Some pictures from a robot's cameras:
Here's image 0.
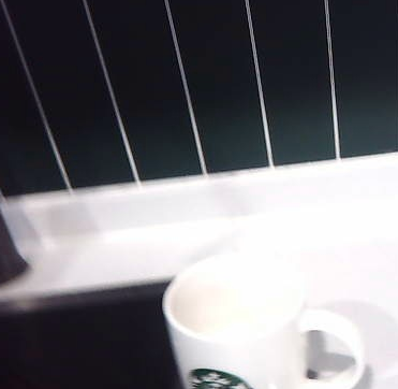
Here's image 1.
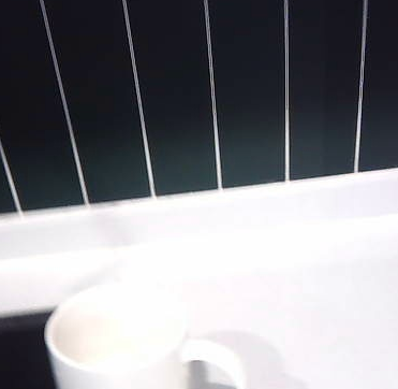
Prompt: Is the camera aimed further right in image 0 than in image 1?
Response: no

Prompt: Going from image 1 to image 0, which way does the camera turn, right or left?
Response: left

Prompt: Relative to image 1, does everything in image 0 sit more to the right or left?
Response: right

